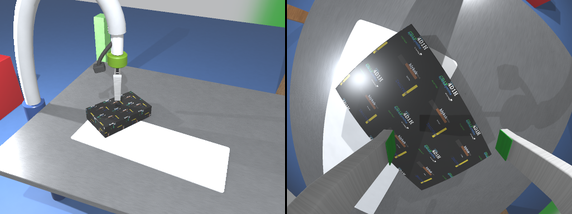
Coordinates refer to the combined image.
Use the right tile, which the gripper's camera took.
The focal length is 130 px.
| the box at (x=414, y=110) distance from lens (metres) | 0.161 |
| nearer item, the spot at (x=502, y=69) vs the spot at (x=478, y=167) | spot at (x=502, y=69) |
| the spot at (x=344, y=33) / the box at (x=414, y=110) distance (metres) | 0.211 |
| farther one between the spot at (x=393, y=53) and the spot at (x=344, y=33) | spot at (x=344, y=33) |
